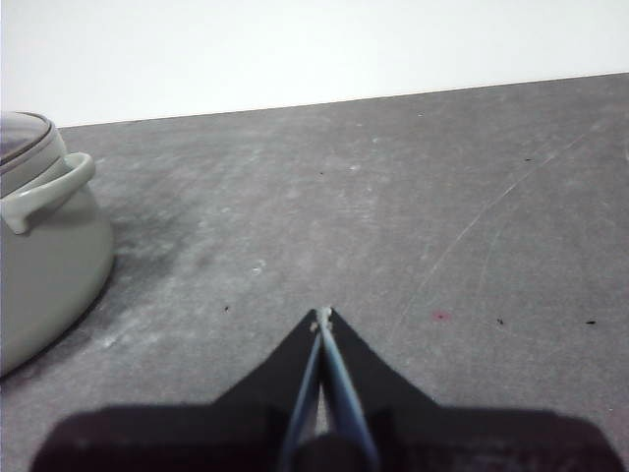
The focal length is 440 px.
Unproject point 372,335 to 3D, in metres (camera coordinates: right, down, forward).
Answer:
(0.033, 0.067, 0.291)

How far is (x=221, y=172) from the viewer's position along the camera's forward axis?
1.875 ft

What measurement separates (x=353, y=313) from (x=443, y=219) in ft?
0.451

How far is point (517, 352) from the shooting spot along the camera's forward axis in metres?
0.263

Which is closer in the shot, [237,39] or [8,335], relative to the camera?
[8,335]

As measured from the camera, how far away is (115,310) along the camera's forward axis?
0.359m

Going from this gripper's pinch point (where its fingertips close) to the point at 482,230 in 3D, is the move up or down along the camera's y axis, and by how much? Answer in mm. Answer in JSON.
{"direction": "up", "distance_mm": 29}

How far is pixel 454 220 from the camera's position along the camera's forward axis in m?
0.392

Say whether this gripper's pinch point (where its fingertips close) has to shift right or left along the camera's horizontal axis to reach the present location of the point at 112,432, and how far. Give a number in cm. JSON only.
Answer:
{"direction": "left", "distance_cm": 2.5}

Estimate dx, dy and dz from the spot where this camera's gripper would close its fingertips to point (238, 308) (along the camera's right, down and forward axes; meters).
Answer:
(-0.064, 0.030, 0.203)

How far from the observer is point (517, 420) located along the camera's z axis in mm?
56

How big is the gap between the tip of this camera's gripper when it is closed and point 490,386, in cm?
15.7

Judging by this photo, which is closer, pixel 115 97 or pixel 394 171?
pixel 394 171

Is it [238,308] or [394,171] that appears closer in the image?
[238,308]

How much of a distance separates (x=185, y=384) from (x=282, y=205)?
0.752 ft

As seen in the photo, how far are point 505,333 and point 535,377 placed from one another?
0.110 ft

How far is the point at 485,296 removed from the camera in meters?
0.306

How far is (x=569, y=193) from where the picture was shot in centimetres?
39.9

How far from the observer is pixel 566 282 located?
30.5cm

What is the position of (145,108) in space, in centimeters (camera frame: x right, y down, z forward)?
(-33.4, -23.9, 84.4)

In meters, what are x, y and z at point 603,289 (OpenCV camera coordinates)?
(0.186, 0.036, 0.294)

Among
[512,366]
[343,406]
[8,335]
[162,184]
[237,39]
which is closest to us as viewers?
[343,406]

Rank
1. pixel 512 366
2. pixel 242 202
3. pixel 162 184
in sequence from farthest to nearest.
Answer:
1. pixel 162 184
2. pixel 242 202
3. pixel 512 366

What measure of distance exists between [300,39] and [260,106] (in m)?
0.137

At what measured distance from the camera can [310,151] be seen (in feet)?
1.919

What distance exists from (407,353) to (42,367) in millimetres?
254

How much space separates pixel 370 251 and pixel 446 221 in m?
0.077
